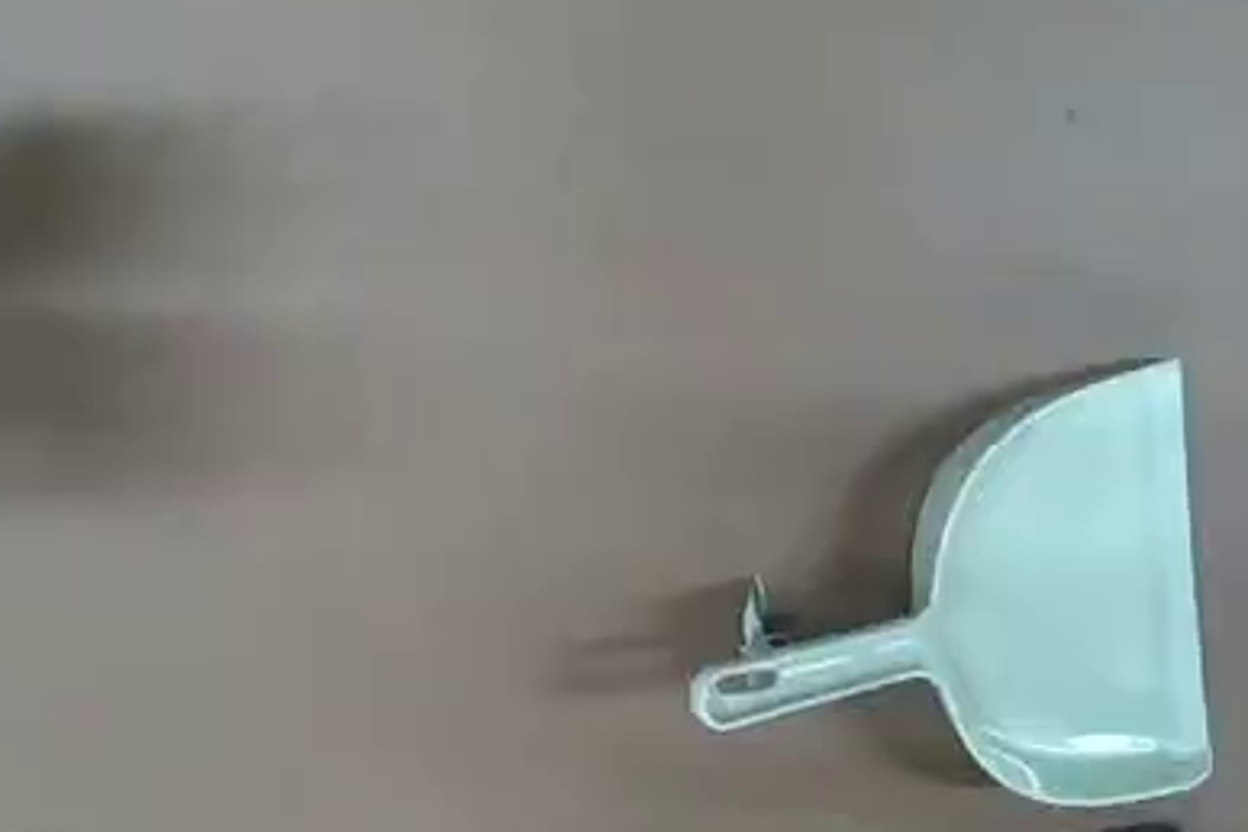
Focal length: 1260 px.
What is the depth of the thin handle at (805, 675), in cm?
62.2
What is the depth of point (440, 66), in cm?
62.6
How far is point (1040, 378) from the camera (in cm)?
65.7
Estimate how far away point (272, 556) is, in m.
0.66
